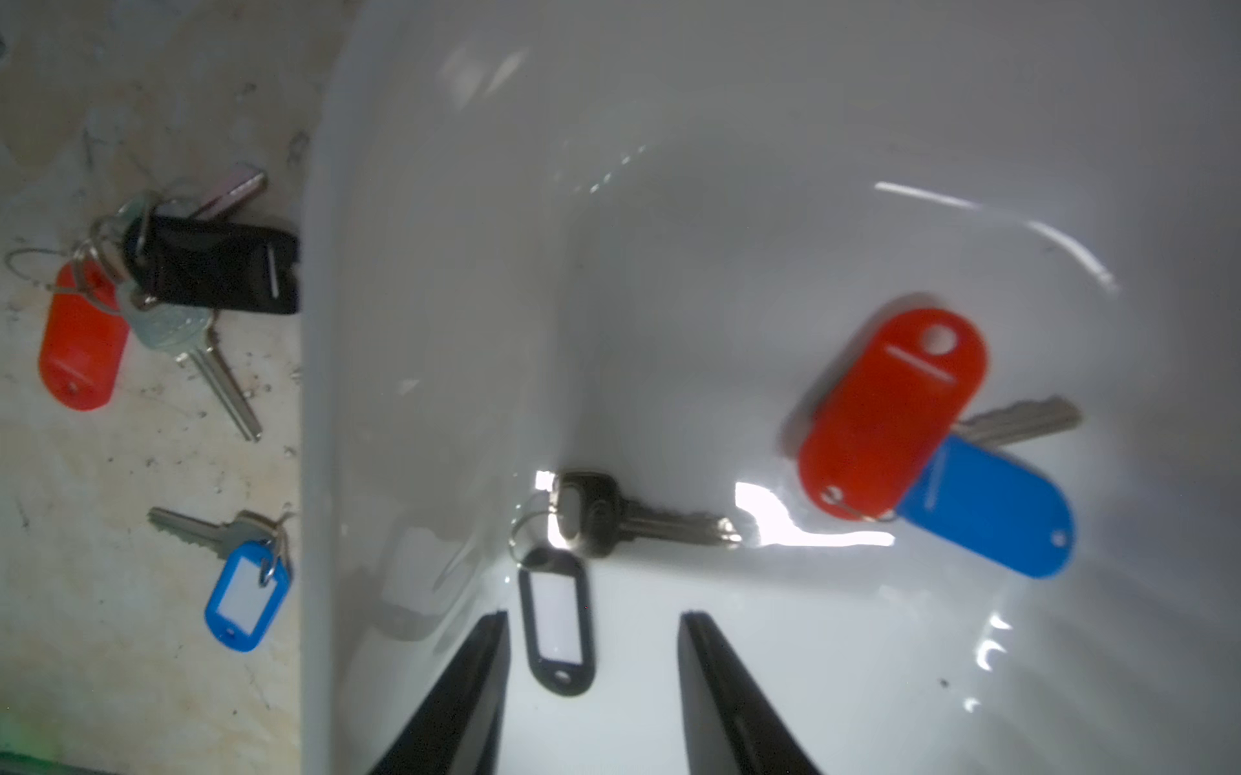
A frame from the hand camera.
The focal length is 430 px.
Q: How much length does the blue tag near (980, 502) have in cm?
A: 3.7
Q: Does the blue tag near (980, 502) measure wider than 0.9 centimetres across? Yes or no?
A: Yes
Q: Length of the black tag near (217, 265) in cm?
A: 4.6
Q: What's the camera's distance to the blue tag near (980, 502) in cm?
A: 9.8
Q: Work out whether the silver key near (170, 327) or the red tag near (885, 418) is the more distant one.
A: silver key
